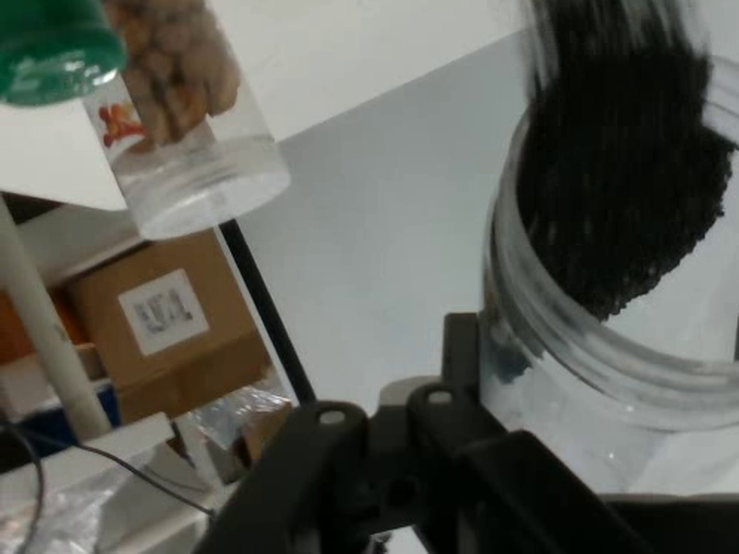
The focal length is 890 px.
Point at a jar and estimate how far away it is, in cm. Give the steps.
Position in the image: (193, 155)
Edge pixels: (88, 98), (225, 36)
Span in pixels = √((225 - 88)² + (98 - 36)²) = 150 px
Actual span ≈ 5.9 cm
Depth = focal length × actual span / span in pixels = 890 × 5.9 / 150 = 35.0 cm
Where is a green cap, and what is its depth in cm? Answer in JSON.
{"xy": [61, 48], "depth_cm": 22.6}
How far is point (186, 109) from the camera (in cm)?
35.2
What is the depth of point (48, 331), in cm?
103.8
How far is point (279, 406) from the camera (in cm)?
139.9
